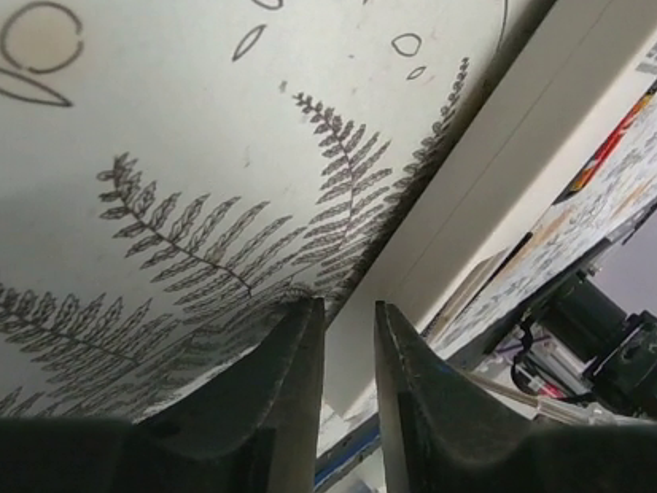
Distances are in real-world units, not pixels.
Please give distance of the point at 242,366 from the point at 304,272. No need to be exact. Don't use digits.
Four centimetres.
Which is the far one, the point at 334,94 or the point at 5,150?
The point at 334,94.
Is the point at 304,272 nearer to the camera than the point at 353,156, or the other way round?
The point at 353,156.
The point at 363,11 — depth? No need to be exact. Don't use digits.
Nine centimetres.
Give the depth of the point at 271,399 relative to the camera. No need to be exact. Don't use digits.
Nine centimetres.
What's the depth of the point at 242,366 in this frame? No need to be exact. Don't use digits.
Ten centimetres.
